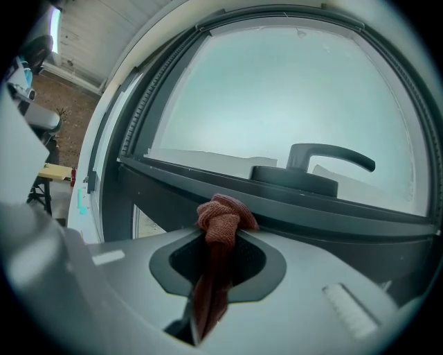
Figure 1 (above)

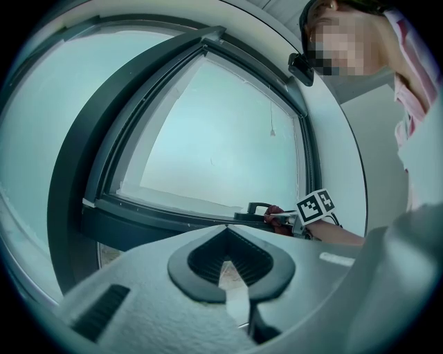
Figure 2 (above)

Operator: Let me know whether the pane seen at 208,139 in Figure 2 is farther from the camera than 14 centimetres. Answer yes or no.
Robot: Yes.
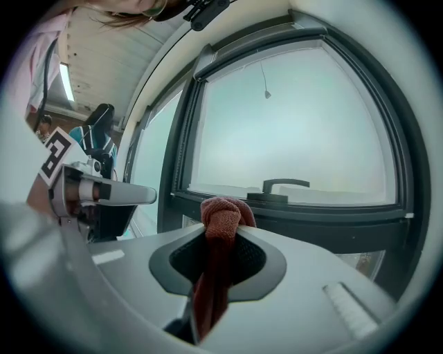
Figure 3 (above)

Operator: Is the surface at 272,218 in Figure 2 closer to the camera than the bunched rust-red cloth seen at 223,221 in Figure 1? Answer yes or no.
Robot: No.
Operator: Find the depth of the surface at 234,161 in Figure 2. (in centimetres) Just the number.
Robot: 36.2
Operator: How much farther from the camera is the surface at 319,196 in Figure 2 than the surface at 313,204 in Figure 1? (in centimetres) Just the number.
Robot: 11.2
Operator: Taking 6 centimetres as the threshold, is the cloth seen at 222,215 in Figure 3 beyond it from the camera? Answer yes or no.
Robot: Yes.
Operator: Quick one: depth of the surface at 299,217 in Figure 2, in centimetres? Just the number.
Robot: 22.2
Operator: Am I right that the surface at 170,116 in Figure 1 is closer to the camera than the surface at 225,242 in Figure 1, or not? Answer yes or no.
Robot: No.
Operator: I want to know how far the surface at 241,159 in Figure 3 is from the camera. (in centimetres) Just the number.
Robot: 39.5
